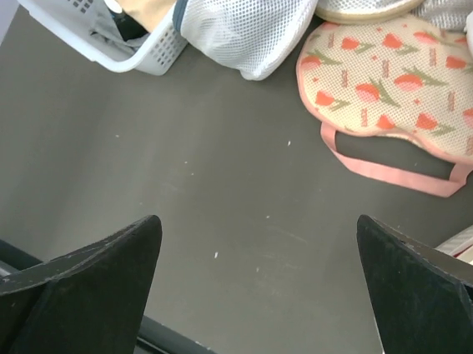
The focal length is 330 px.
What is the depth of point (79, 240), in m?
0.505
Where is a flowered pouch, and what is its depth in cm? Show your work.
Pixel: (400, 74)
Edge pixels: (350, 26), (462, 185)
Size in the image = √((462 - 350)² + (185 - 26)²) = 194 px
Real size ≈ 24.5 cm
Depth = focal length · real size / size in the image = 330 · 24.5 / 194 = 41.7 cm
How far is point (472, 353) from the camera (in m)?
0.069
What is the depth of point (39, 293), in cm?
6.8
